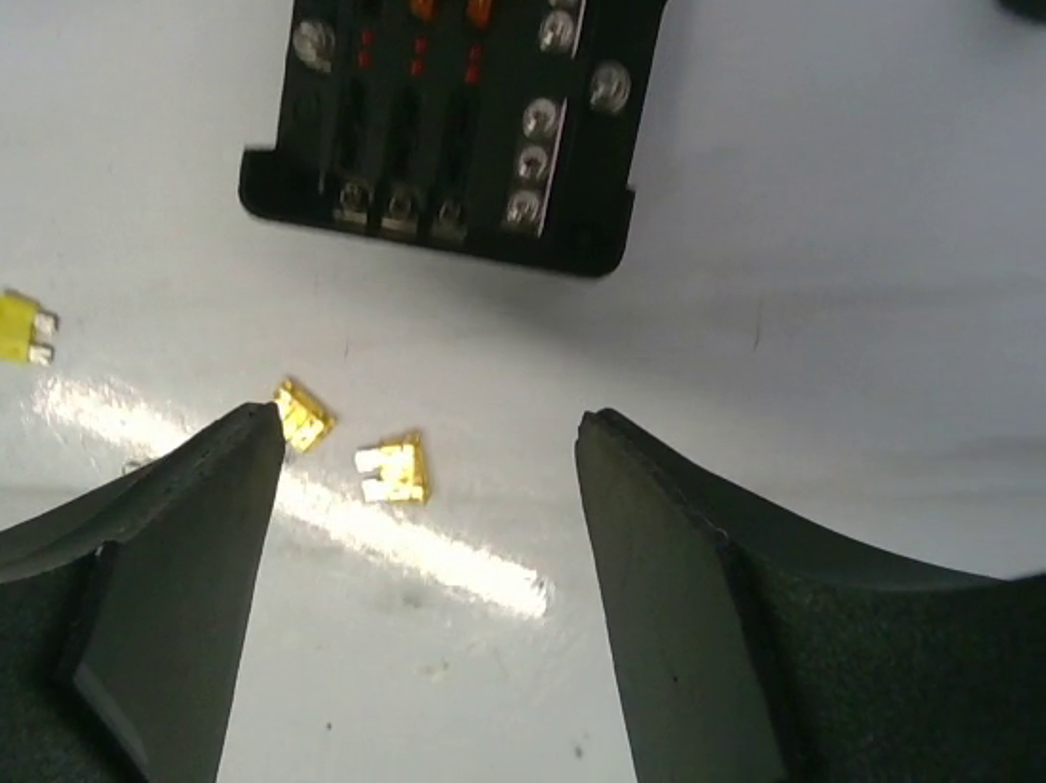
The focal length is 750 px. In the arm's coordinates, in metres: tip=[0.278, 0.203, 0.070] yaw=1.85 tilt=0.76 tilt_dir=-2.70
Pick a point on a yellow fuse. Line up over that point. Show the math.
Yellow fuse: pixel (309, 420)
Spot straight below the gripper: (454, 370)
Offset right in the image ≈ -0.041 m
Offset up in the image ≈ -0.014 m
Image right, in the arm's axes = (cos(yaw), sin(yaw)) = (cos(1.85), sin(1.85)) = (-0.276, 0.961)
Image up, in the arm's axes = (-sin(yaw), cos(yaw)) = (-0.961, -0.276)
Move = offset right × image right + offset up × image up = -0.041 × (-0.276, 0.961) + (-0.014) × (-0.961, -0.276) = (0.025, -0.036) m
New position = tip + move = (0.278, 0.203) + (0.025, -0.036) = (0.303, 0.167) m
Distance to move = √(0.025² + (-0.036)²) = 0.044 m
Lined up before the move (within 0.02 m)? 0.044 ≥ 0.02, so no
